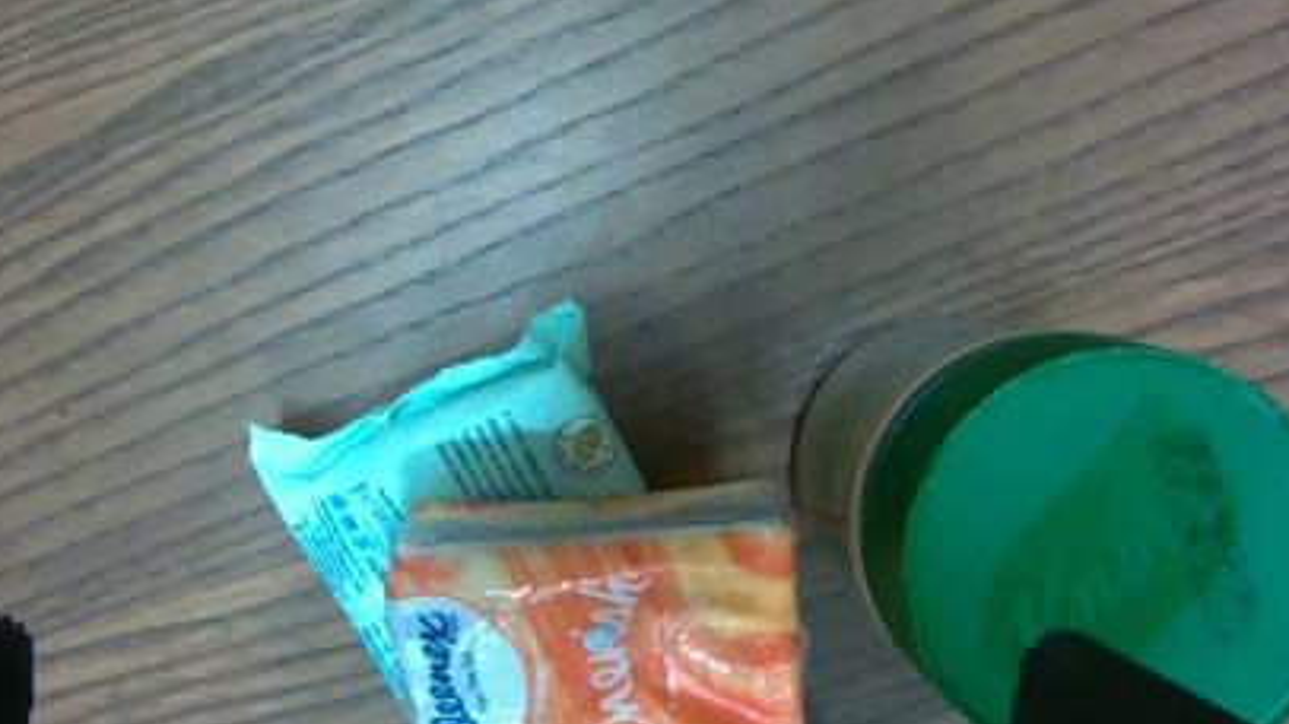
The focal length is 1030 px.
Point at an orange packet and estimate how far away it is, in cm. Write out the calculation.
Position in the image: (588, 617)
Edges: (399, 651), (798, 627)
Span in pixels = √((798 − 399)² + (651 − 627)²) = 400 px
True span ≈ 7.3 cm
Depth = focal length × true span ÷ span in pixels = 1030 × 7.3 ÷ 400 = 18.8 cm
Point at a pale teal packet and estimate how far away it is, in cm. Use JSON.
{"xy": [496, 433], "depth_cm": 20.8}
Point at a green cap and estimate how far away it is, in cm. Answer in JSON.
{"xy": [1125, 509], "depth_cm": 15.2}
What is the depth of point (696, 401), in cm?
23.7
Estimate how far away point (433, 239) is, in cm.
24.0
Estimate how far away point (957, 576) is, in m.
0.154
